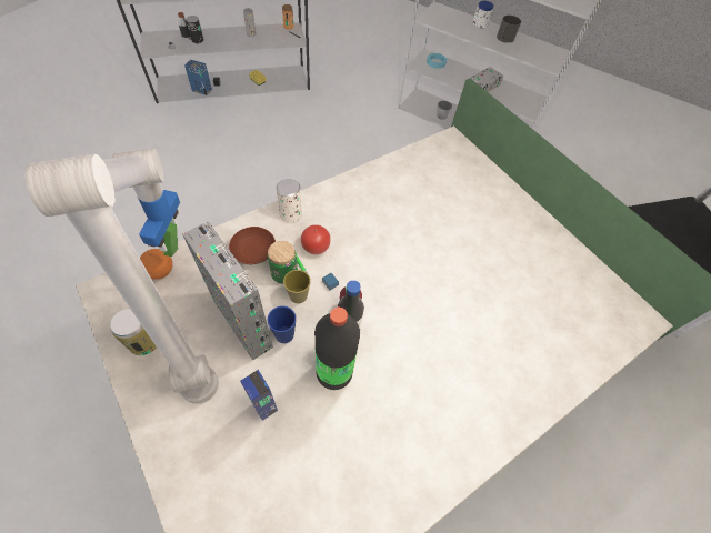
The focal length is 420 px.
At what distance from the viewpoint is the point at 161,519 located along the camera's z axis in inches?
32.44

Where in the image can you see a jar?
(281, 260)

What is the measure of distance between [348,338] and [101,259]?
0.414 m

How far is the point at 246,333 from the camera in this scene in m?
0.881

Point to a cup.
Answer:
[297,284]

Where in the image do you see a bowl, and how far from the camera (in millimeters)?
[251,244], 1179 millimeters

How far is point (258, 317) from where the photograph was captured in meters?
0.862

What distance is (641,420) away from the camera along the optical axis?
164.4 cm

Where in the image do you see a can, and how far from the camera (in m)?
(289,200), 1.146 m

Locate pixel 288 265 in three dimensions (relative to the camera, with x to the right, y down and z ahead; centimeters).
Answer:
(-16.8, -0.1, 105.2)

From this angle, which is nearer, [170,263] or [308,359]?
[308,359]

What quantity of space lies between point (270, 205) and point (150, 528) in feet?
3.624

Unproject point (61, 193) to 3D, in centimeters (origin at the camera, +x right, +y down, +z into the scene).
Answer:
(-33.0, -8.2, 47.3)

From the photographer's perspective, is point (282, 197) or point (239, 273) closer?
point (239, 273)

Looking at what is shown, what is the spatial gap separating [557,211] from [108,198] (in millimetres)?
1213

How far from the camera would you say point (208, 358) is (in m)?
1.002

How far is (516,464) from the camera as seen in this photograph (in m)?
1.527

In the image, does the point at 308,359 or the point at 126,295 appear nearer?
the point at 126,295

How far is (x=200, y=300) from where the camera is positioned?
3.547ft

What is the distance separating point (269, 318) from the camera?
974mm

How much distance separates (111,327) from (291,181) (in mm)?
564
